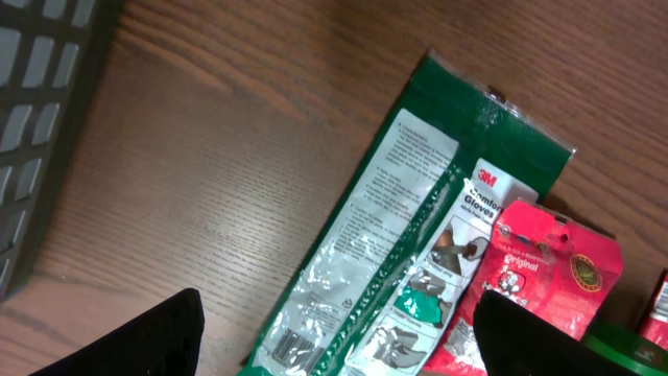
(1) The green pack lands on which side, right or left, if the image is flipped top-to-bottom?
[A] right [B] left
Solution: [A] right
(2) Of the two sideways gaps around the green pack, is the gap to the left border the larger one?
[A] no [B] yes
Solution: [B] yes
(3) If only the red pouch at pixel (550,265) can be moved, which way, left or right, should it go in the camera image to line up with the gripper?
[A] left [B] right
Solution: [A] left
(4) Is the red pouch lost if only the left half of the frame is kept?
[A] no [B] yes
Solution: [B] yes
